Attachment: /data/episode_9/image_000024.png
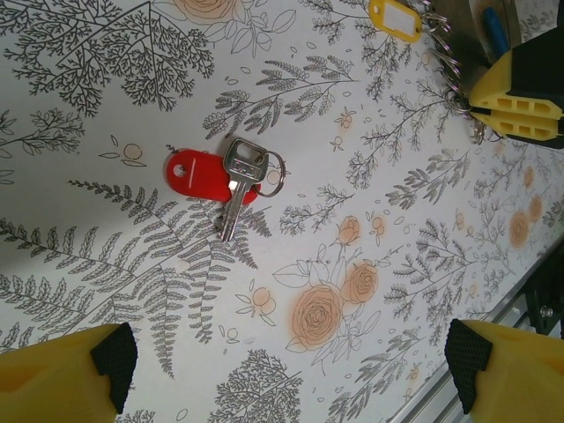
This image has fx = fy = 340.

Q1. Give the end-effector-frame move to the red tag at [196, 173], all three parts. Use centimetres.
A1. 4.5 cm to the left, then 1.6 cm up, then 8.8 cm forward

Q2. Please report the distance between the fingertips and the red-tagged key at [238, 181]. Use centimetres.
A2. 9.9 cm

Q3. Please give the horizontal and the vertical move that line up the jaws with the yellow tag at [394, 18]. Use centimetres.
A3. 7.3 cm to the right, then 9.0 cm up

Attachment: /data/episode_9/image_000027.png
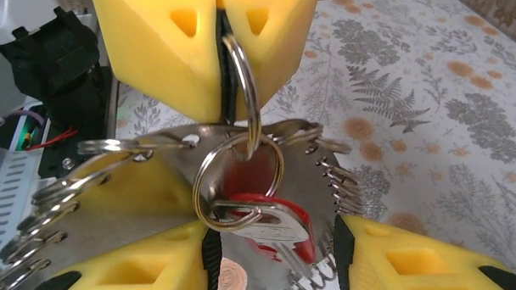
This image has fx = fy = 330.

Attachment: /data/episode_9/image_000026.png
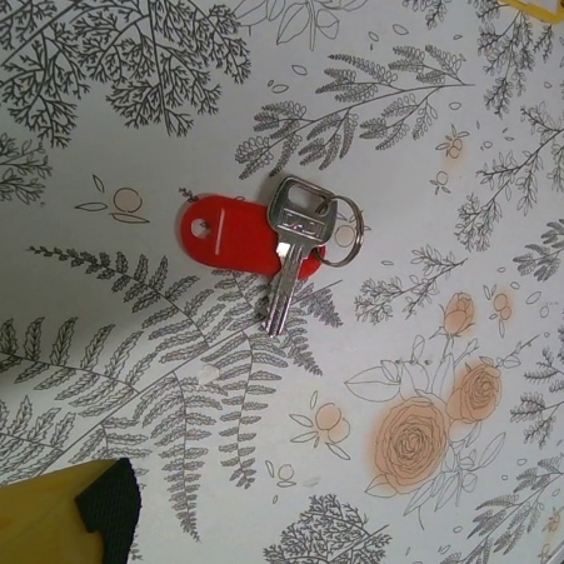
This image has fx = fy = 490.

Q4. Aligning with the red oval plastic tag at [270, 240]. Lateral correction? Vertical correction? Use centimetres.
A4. 2.7 cm to the left, then 2.0 cm up

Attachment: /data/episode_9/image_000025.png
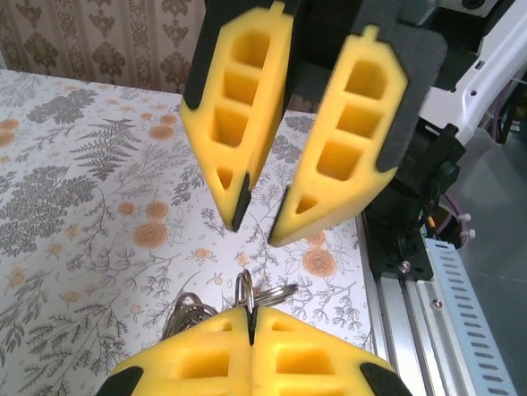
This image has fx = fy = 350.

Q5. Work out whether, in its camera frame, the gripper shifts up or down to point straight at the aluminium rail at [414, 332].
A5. down

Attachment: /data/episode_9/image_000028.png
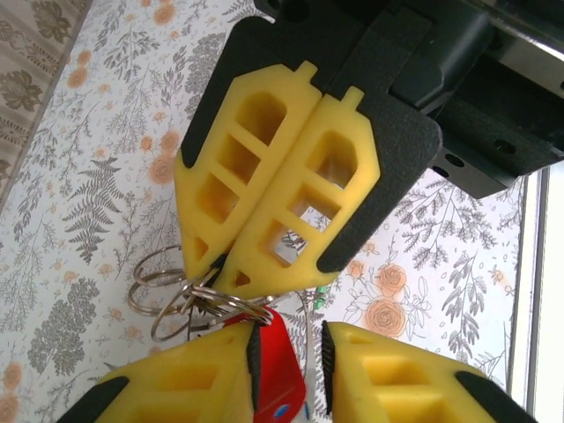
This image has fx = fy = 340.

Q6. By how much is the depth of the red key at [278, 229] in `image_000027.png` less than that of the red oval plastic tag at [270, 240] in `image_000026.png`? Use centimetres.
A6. 6.4 cm

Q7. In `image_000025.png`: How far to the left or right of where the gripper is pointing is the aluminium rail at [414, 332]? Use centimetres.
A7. 17.4 cm to the right

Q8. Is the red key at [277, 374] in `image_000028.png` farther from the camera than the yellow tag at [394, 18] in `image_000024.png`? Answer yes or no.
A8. no

